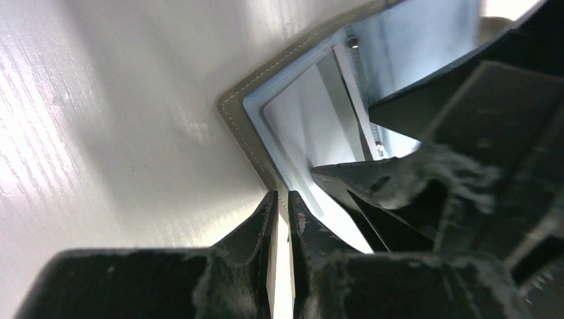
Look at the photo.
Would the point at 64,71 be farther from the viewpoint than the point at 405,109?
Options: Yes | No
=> No
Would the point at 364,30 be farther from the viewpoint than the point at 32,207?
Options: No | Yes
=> Yes
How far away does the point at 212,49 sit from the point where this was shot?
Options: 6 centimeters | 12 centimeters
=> 12 centimeters
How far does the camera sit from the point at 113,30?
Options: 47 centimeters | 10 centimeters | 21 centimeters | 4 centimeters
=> 10 centimeters
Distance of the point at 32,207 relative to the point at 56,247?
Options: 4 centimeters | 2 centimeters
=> 2 centimeters
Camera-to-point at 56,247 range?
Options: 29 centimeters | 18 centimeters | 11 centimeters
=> 11 centimeters
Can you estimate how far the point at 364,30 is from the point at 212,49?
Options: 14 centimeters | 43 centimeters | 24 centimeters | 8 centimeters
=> 8 centimeters
